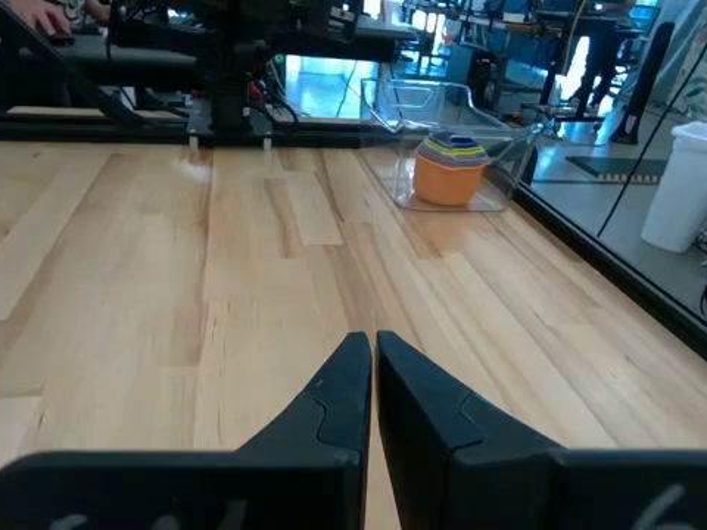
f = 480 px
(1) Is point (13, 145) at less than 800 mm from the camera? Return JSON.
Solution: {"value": true}
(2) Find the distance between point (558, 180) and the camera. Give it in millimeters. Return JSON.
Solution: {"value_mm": 3436}
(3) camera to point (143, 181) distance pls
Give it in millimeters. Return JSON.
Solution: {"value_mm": 568}
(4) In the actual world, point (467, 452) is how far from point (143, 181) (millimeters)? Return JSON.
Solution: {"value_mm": 590}
